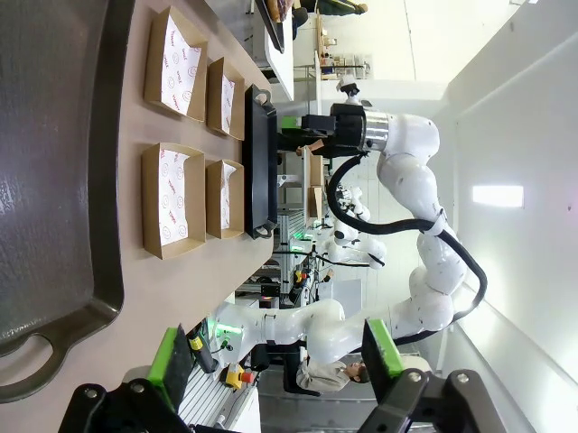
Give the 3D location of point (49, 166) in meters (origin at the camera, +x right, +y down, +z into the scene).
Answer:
(-0.206, -0.050, 0.234)

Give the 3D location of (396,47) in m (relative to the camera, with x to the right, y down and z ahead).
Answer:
(1.613, -2.510, 4.021)

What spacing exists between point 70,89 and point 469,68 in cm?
428.0

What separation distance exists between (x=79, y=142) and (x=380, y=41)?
481.9 centimetres

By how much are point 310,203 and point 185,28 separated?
257.7cm

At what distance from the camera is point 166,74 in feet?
1.370

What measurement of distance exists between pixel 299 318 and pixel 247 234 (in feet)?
1.094

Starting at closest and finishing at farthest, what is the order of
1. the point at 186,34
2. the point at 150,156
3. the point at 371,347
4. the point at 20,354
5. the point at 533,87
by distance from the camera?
the point at 371,347 < the point at 20,354 < the point at 150,156 < the point at 186,34 < the point at 533,87

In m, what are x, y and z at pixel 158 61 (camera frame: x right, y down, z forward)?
(-0.163, -0.212, 0.374)

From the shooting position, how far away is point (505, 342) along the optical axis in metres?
2.410

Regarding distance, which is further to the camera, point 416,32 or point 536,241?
point 416,32

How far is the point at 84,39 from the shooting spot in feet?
0.841

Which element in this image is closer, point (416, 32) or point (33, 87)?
point (33, 87)

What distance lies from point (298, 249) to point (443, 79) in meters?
3.290

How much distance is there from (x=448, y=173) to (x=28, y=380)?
4.679 meters

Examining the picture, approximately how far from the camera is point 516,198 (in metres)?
2.454

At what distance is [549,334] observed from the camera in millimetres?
1767

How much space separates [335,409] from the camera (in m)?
3.839

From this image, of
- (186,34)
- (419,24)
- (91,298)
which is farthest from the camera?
(419,24)

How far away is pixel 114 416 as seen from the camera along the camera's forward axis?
81 mm

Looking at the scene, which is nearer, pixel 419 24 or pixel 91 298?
pixel 91 298

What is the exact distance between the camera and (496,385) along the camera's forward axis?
93.83 inches

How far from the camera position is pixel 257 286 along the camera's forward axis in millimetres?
2589
